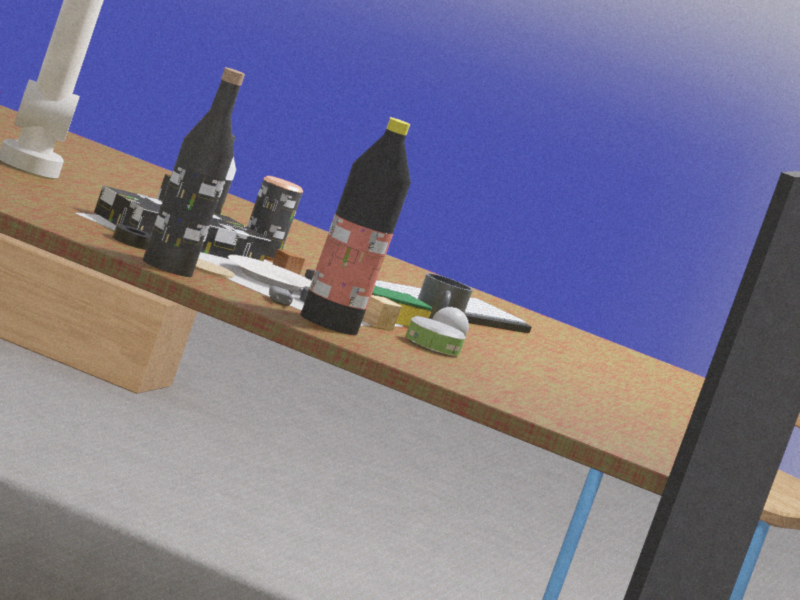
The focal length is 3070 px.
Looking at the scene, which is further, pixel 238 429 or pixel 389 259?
pixel 238 429

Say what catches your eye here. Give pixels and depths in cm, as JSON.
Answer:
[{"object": "block", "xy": [381, 313], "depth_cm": 454.4}]

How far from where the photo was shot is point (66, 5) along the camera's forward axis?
190.37 inches

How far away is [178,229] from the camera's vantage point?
4.377m

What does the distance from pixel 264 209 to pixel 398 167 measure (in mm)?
525

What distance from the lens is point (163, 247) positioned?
172.56 inches

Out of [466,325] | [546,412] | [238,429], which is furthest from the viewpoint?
[238,429]

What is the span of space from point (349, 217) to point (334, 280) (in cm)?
9.3

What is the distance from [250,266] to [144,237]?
0.714 ft

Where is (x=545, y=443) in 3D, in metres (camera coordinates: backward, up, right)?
(-4.203, -0.197, 0.199)

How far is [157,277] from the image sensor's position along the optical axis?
14.238 feet

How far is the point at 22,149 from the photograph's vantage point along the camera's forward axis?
4.861 meters

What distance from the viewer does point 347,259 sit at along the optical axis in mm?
4367

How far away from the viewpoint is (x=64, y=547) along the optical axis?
5374 mm

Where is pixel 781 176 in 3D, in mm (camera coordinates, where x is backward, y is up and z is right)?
(-4091, 165, 509)

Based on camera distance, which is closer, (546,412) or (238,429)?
(546,412)

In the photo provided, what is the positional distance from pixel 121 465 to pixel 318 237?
1019 millimetres

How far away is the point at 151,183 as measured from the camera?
526.8 cm
